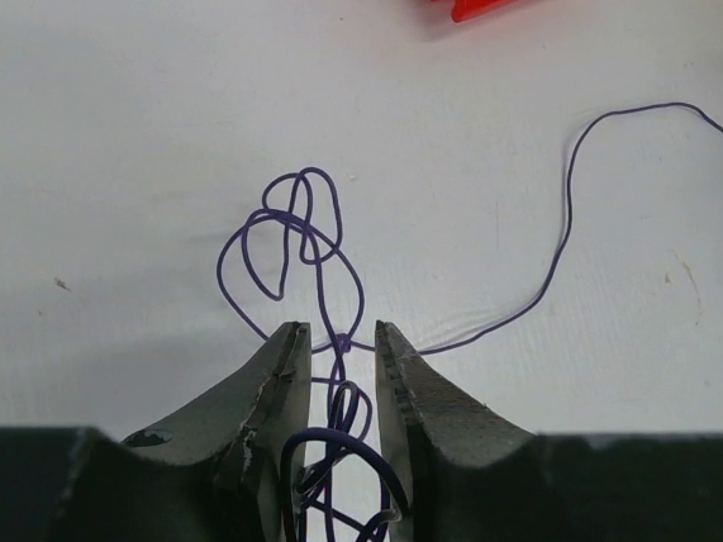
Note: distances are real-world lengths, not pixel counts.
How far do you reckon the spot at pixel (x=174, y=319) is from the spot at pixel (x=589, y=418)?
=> 8 in
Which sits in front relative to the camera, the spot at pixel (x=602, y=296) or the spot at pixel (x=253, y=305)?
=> the spot at pixel (x=253, y=305)
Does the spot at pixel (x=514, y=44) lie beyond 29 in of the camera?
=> no
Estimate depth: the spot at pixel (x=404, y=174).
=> 11 in
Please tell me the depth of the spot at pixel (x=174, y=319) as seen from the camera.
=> 9 in
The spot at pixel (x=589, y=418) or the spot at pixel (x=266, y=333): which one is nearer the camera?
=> the spot at pixel (x=266, y=333)
